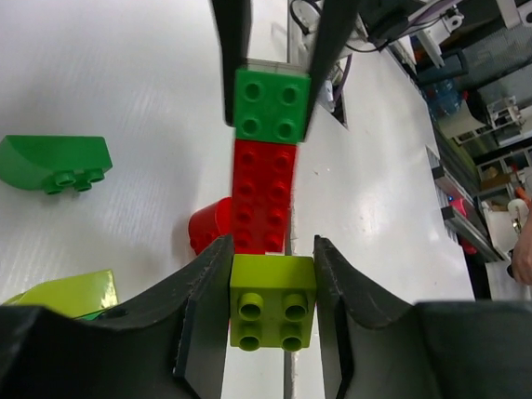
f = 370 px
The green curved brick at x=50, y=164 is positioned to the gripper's left.
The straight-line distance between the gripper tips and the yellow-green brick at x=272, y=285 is 0.027 m.
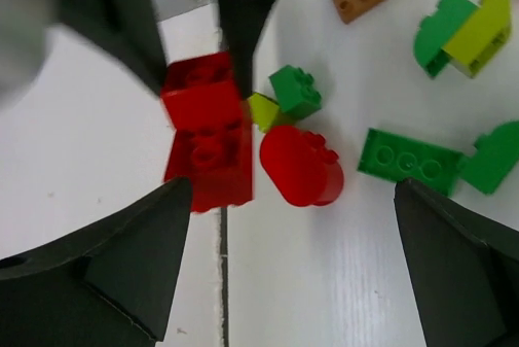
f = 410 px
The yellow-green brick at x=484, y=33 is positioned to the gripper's right.
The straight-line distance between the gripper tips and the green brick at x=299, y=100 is 0.145 m.
